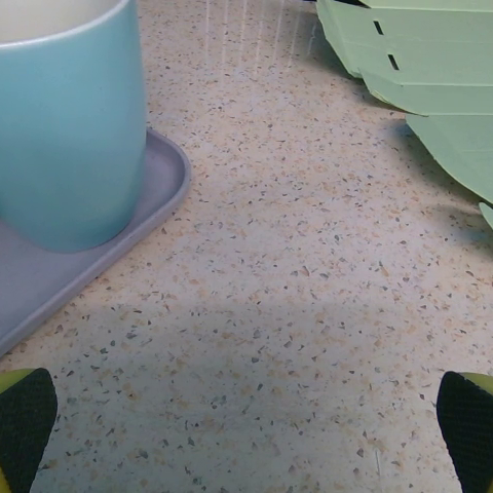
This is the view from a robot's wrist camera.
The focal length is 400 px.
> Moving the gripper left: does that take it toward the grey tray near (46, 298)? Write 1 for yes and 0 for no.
1
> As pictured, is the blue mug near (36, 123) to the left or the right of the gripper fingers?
left
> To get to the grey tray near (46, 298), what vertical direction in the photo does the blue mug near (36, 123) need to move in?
down
